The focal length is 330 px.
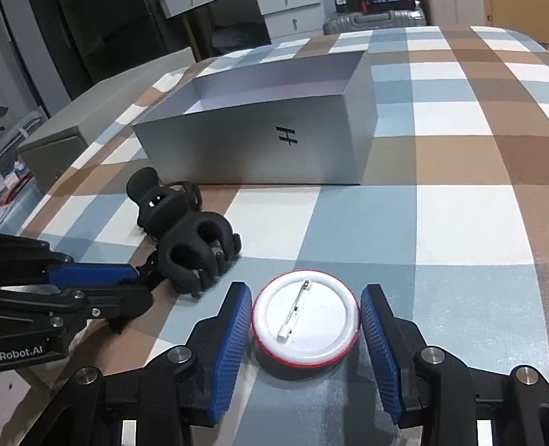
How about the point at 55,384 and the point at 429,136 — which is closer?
the point at 55,384

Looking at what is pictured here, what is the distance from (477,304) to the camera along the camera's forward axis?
0.123 metres

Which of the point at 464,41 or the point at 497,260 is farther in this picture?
the point at 464,41

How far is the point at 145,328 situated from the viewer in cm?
17.3

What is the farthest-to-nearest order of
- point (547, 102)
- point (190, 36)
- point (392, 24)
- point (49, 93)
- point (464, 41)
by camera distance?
point (49, 93) → point (190, 36) → point (392, 24) → point (464, 41) → point (547, 102)

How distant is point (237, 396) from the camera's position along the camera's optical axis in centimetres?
13.0

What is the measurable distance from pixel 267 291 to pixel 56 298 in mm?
106

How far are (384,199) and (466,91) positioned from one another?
183mm

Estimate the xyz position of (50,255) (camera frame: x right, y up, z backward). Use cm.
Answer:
(-14.5, -2.2, -17.2)

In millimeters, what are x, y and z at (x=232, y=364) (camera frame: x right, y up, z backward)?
(-13, -42, -91)

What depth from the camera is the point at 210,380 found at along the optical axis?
0.075 meters

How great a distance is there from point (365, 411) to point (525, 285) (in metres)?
0.095

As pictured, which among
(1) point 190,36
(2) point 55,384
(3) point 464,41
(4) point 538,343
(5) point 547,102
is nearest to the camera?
(4) point 538,343

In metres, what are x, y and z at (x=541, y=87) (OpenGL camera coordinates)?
(0.280, 0.142, -0.234)

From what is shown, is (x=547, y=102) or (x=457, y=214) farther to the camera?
(x=547, y=102)

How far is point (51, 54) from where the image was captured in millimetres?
2077

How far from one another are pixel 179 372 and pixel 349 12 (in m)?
1.577

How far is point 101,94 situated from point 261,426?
0.733m

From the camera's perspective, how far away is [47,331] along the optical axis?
113 mm

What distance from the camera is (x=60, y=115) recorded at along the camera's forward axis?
2.205 ft

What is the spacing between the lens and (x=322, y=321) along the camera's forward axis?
121 millimetres

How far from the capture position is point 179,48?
1.875 metres

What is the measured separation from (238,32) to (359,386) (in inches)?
84.66
